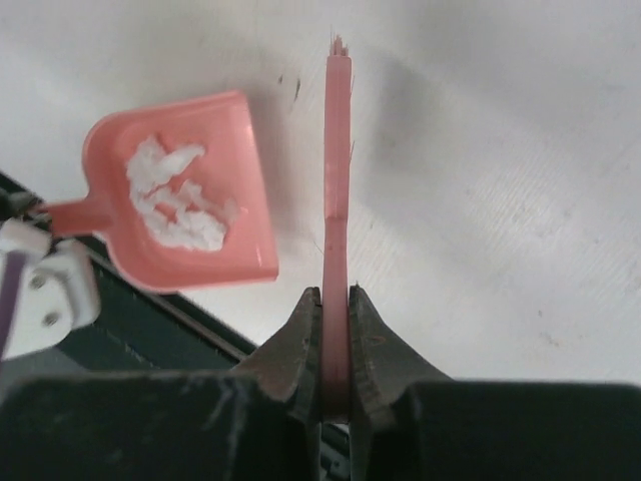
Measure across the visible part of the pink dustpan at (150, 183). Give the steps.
Real span ≈ 15.0 cm
Edge pixels: (137, 109), (171, 290)
Span in pixels = √((171 - 137)² + (290 - 109)²) = 184 px
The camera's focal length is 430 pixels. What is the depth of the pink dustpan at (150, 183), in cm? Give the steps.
Depth = focal length × real span / span in pixels = 430 × 15.0 / 184 = 35.1 cm
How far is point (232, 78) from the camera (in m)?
0.365
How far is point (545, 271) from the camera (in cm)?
34.0
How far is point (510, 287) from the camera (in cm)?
35.1
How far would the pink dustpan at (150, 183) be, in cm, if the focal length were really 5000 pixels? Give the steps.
Depth = focal length × real span / span in pixels = 5000 × 15.0 / 184 = 407.6 cm
